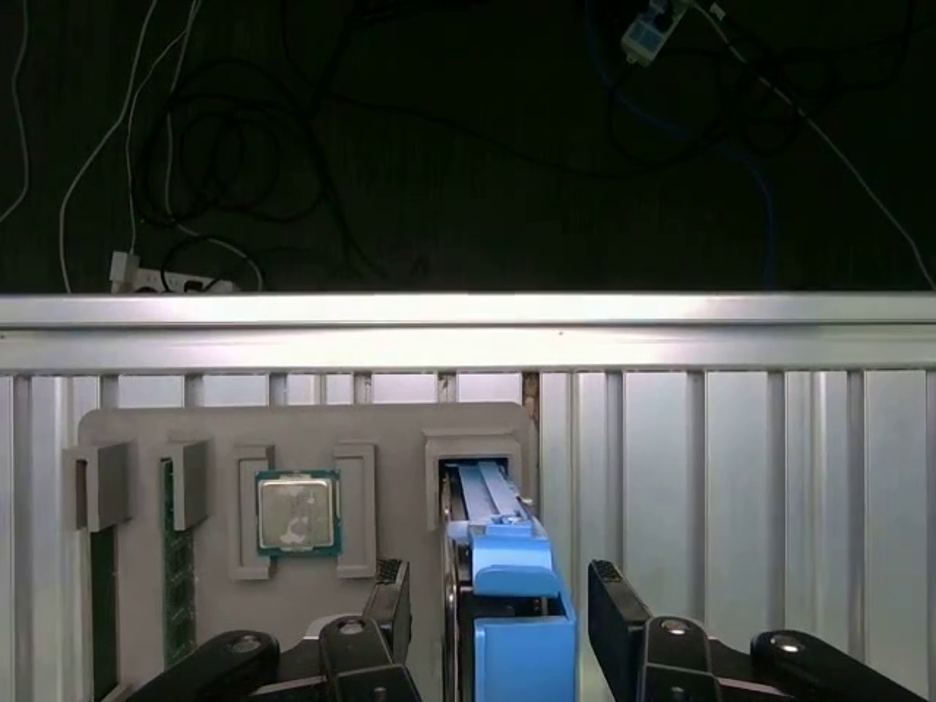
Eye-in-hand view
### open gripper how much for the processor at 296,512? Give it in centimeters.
I'd estimate 3.6 cm.

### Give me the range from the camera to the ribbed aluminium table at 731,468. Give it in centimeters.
27.9 cm.

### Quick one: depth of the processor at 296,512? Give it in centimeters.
Estimated at 25.3 cm.

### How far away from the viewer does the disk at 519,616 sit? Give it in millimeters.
Somewhere near 124 mm.

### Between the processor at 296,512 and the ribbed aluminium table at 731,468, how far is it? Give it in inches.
approx 8.1 in

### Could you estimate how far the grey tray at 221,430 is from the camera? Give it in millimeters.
That's 263 mm.

